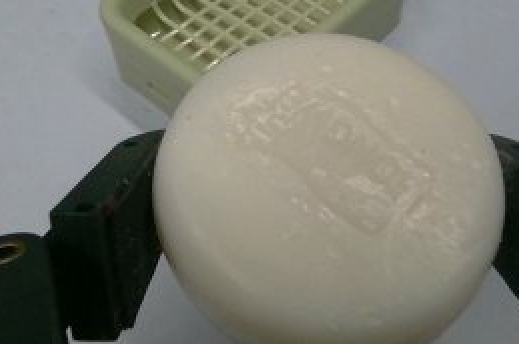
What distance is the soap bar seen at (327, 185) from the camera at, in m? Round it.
0.07 m
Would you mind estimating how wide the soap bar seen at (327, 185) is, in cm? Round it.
6 cm
